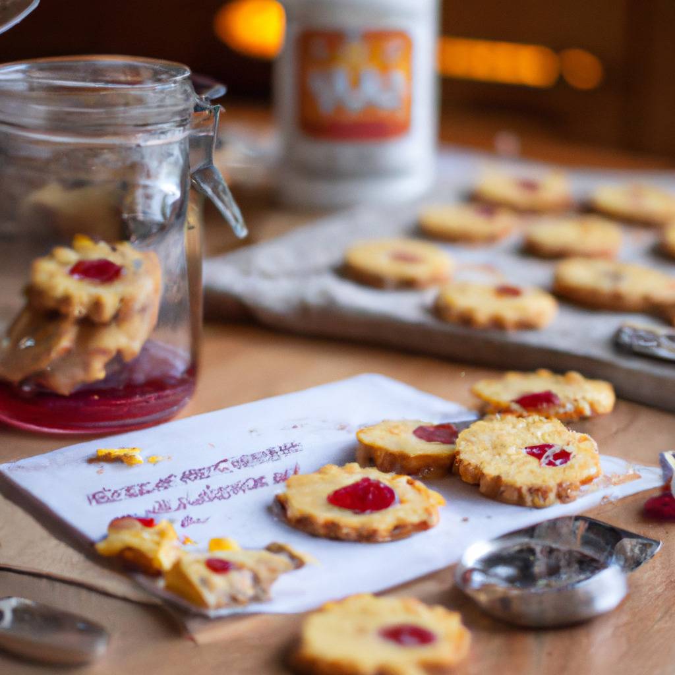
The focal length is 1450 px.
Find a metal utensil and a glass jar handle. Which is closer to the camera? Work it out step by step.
Metal utensil: at (554, 570), depth ≈ 47.7 cm
Glass jar handle: at (205, 165), depth ≈ 58.1 cm
Compare the depths: 47.7 < 58.1
Closer to the camera: metal utensil
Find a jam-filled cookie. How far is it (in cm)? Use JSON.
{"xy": [358, 504], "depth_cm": 50.0}
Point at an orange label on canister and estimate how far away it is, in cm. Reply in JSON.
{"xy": [354, 84], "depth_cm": 84.4}
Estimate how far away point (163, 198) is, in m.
0.58
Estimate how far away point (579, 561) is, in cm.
48.3
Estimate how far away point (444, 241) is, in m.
0.82
